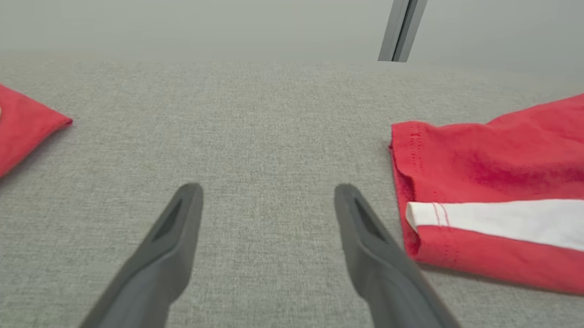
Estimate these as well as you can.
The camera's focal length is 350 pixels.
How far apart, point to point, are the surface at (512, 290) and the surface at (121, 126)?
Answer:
261 mm
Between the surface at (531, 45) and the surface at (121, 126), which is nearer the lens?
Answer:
The surface at (121, 126)
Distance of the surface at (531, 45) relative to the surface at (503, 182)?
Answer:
660 mm
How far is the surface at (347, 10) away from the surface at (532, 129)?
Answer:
497 mm
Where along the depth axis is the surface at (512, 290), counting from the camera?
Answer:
173 mm
